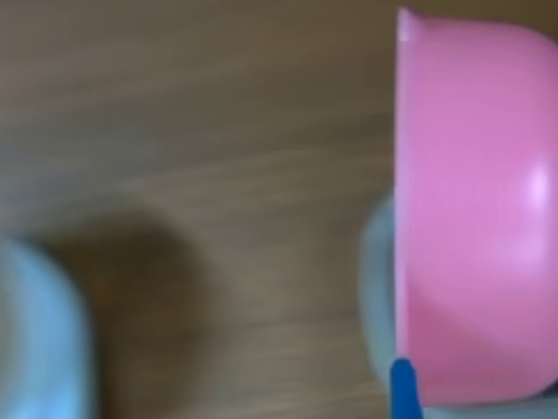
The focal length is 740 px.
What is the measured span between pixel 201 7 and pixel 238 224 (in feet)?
0.466

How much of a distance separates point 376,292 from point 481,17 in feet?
0.624

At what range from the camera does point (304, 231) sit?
415 mm

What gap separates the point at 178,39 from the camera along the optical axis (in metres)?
0.477

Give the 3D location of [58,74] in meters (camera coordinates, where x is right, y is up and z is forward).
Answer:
(-0.132, 0.082, 0.498)

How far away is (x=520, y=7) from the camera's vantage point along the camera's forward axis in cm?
41.0

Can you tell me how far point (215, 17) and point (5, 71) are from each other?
0.459 ft

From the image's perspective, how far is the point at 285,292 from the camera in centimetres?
40.8

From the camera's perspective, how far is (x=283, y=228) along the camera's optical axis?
0.419 metres

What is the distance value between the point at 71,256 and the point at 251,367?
130 millimetres

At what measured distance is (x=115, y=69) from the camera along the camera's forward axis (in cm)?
48.6

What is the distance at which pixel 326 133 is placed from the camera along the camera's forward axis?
42.7 cm

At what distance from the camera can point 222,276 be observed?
423mm

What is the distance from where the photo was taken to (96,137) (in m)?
0.476

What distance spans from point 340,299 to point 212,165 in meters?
0.112

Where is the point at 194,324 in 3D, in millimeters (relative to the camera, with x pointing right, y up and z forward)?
(-44, -64, 420)

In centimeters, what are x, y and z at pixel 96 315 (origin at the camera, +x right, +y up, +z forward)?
(-10.0, -6.1, 44.1)
